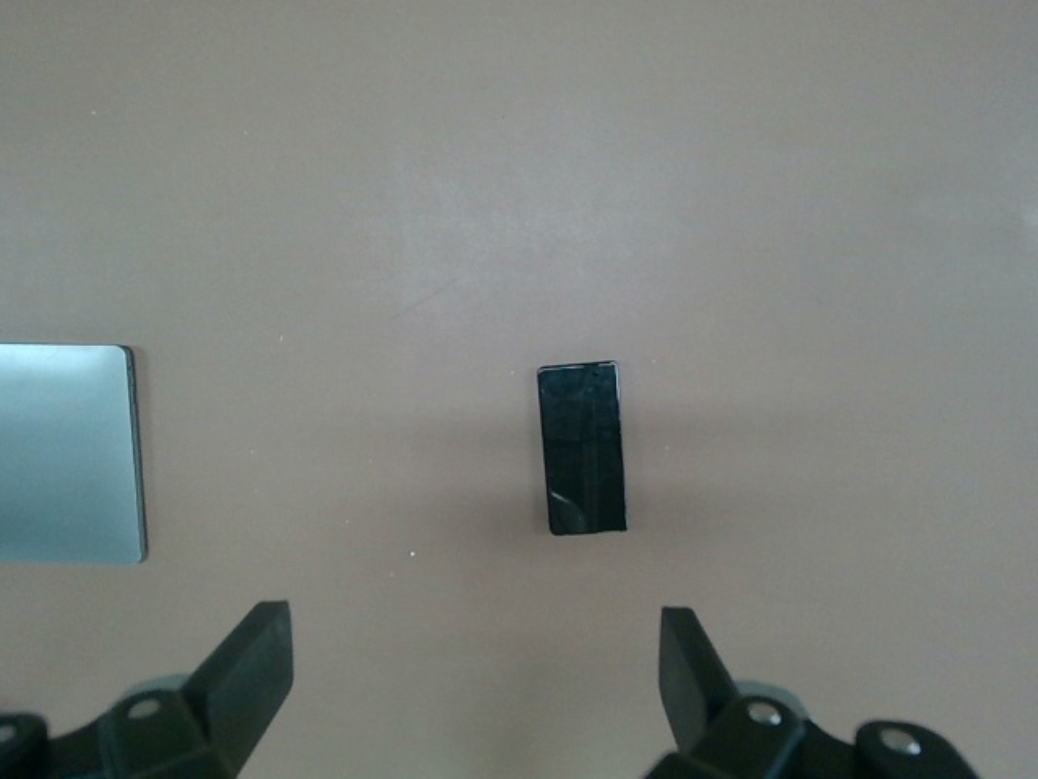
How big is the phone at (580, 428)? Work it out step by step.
Actual size ≈ 15.8 cm
Edges: (576, 363), (589, 533)
Apparent size = sqrt((589 - 576)^2 + (533 - 363)^2) = 170 px
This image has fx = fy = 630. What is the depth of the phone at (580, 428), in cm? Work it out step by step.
Depth = focal length * actual size / apparent size = 630 * 15.8 / 170 = 58.6 cm
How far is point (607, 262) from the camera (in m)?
0.553
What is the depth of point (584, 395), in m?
0.568
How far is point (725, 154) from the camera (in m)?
0.537
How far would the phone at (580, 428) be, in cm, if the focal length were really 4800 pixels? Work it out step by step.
Depth = focal length * actual size / apparent size = 4800 * 15.8 / 170 = 446.1 cm
